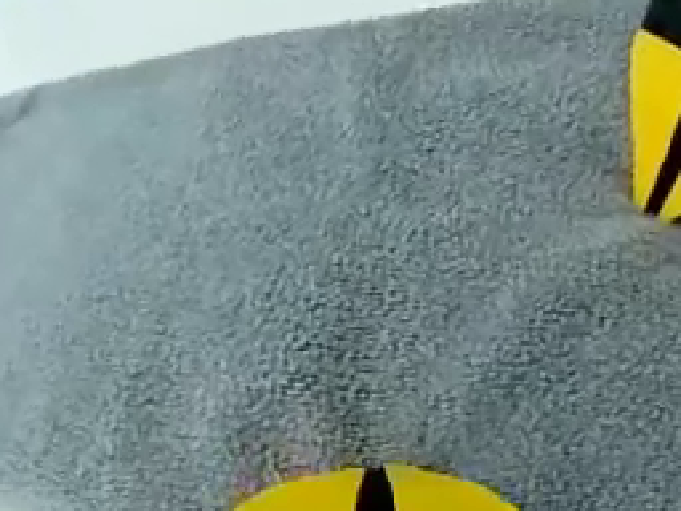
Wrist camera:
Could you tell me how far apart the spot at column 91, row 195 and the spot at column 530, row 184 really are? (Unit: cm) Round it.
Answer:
About 15 centimetres, straight-line.
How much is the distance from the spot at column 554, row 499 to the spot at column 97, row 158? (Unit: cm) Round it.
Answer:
Approximately 20 centimetres.
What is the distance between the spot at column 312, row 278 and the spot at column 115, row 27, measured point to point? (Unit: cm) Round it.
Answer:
roughly 22 centimetres
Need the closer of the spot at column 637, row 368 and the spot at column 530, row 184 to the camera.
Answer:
The spot at column 637, row 368.
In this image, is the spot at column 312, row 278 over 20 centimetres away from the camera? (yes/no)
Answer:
no
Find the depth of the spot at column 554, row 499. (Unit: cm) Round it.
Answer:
The depth is 11 centimetres.
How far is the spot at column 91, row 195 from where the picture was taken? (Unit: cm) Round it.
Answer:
20 centimetres from the camera.
